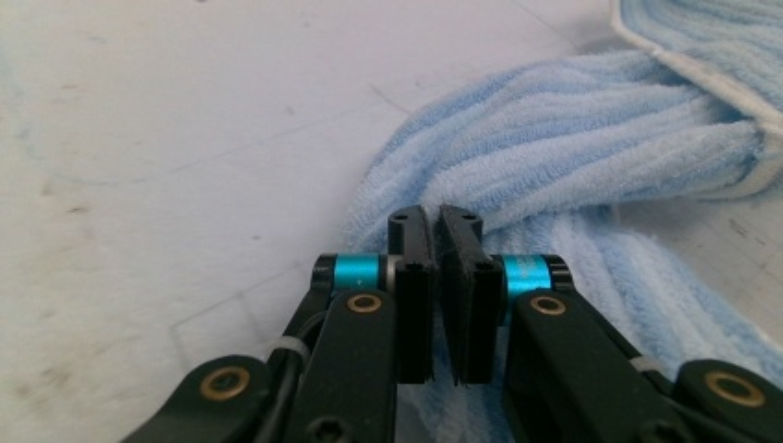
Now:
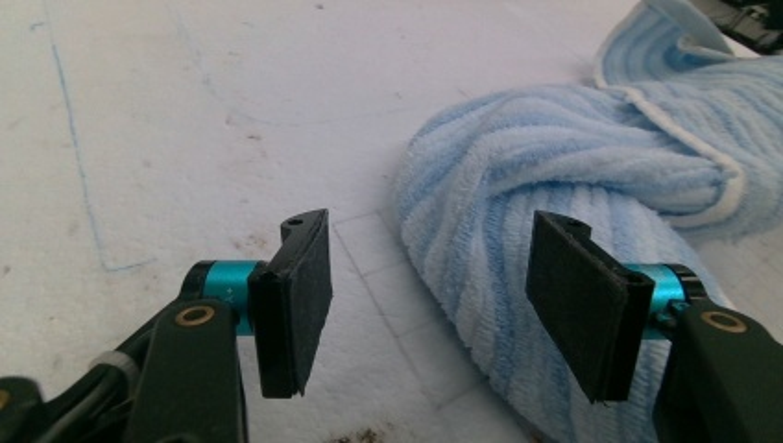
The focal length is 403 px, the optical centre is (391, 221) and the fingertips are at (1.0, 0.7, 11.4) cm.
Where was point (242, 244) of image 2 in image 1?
[32, 387]
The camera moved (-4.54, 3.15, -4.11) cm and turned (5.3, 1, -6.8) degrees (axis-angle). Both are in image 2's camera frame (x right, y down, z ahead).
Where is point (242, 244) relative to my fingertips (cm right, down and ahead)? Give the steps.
In image 1: (32, 387)
Lens distortion: small
Corrected for the turn = (32, 387) rotated by (-5.3, -1, 6.8) degrees = (-16, 388)
Parallax in x = -16 − 242 = -258 px
Pixels from centre = -16 − 391 = -407 px
Depth = (focal length × move right − pixels from centre × move ahead) / parallax = (403 × (-4.54) − (-407) × (-4.11)) / (-258) = (-1829.62 − 1672.77) / (-258) = -3502.39 / (-258) = 13.6 cm
Right of the camera = (x − centre x) × depth / focal length = (242 − 391) × 13.6 / 403 = -5.0 cm
Down from the camera = (y − centre y) × depth / focal length = (244 − 221) × 13.6 / 403 = 0.8 cm
From the fingertips = (right, down, depth) − fingertips = (-5.0, 0.8, 13.6) − (1.0, 0.7, 11.4) = (-6.0, 0.1, 2.2) cm
Would closing now pinch that exact spot? no
